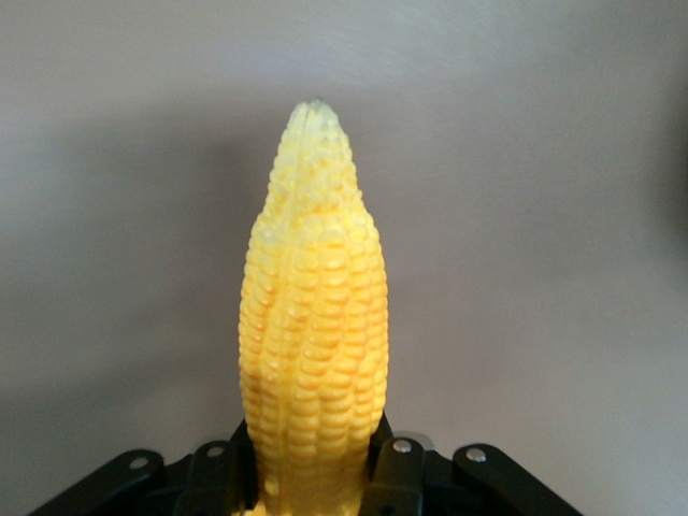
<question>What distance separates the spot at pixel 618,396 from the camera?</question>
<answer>27.3 cm</answer>
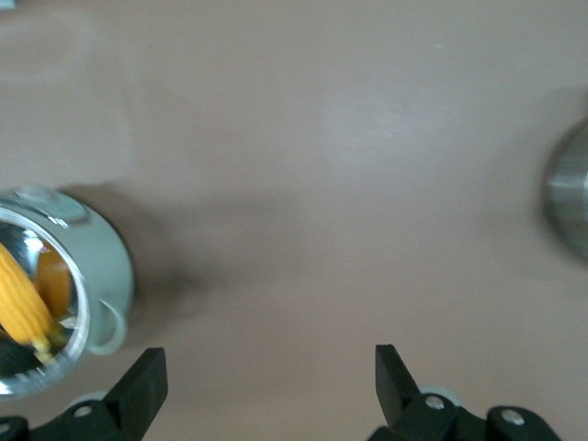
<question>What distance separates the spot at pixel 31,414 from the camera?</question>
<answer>58.0 cm</answer>
